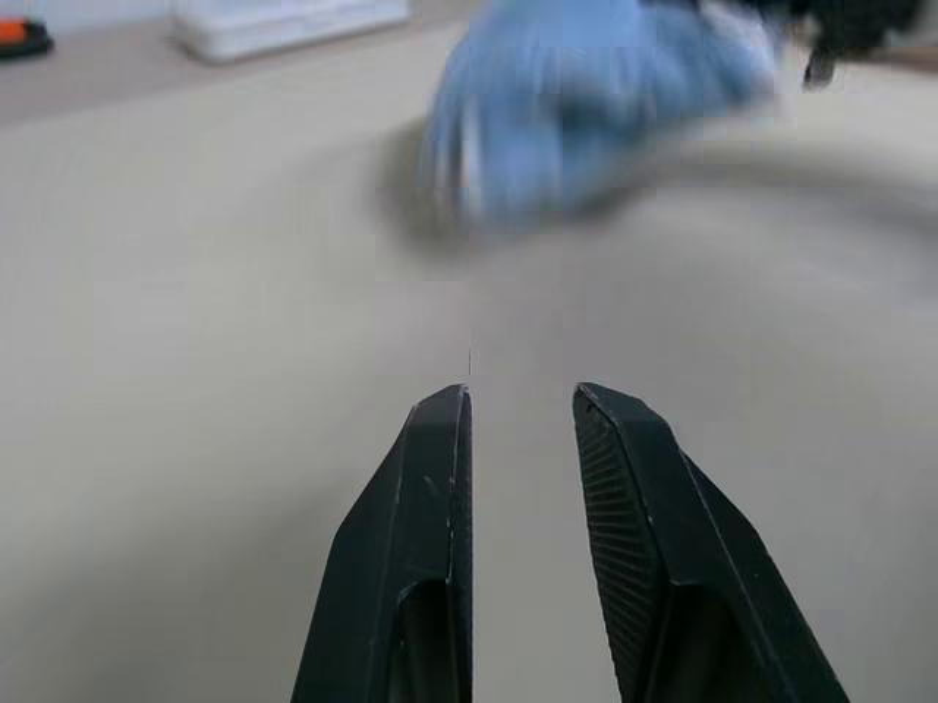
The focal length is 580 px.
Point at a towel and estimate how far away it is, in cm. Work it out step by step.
Pixel: (586, 104)
Endpoints: (430, 111), (726, 111)
Span in the image = 726 - 430 = 296 px
Real span ≈ 13.1 cm
Distance from the camera = focal length × real span / span in the image = 580 × 13.1 / 296 = 25.7 cm
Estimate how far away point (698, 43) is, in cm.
24.4
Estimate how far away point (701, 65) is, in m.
0.244
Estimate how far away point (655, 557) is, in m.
0.061
